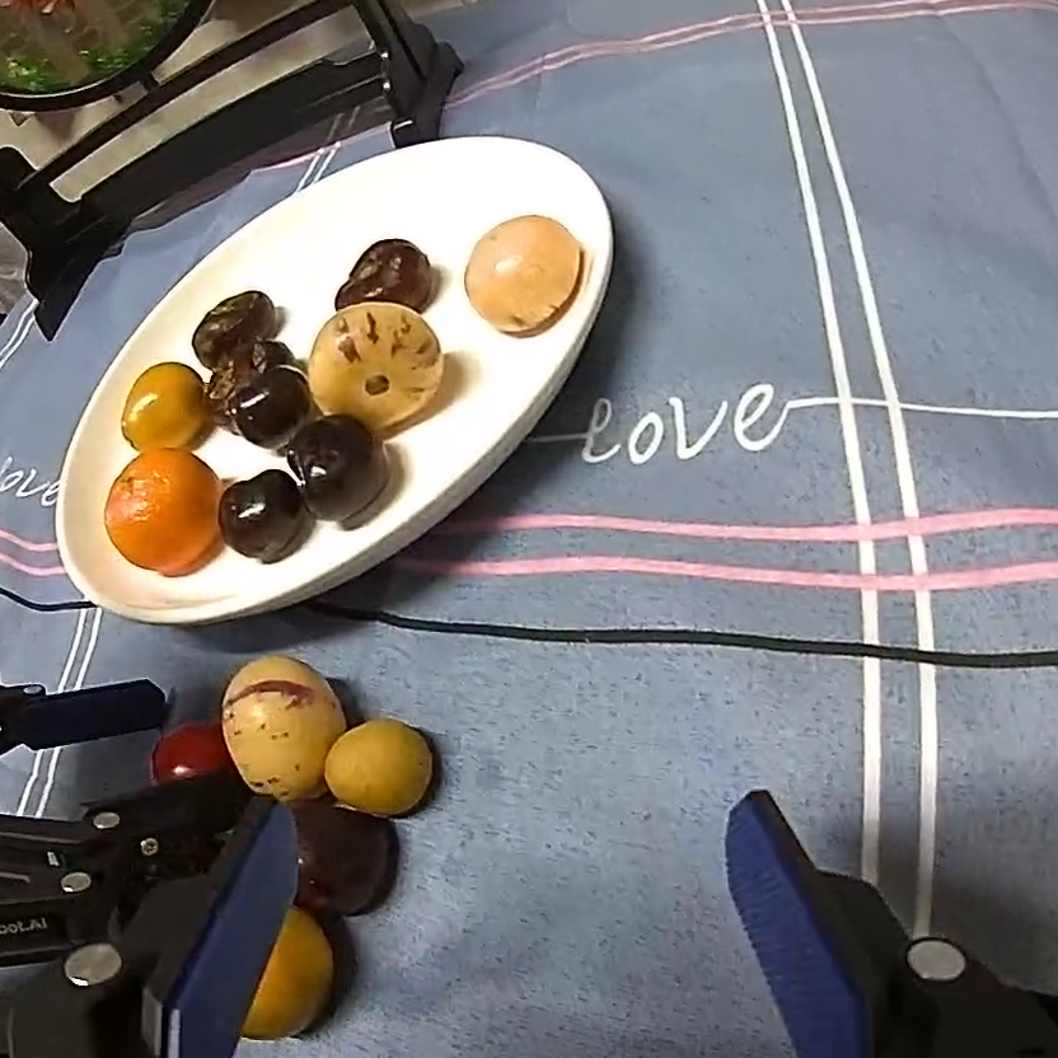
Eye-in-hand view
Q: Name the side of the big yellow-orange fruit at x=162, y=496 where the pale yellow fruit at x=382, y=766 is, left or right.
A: right
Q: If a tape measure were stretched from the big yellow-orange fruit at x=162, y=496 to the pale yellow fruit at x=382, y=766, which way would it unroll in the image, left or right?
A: right
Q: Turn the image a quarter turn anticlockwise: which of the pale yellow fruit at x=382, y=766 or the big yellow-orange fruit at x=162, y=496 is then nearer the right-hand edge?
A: the pale yellow fruit
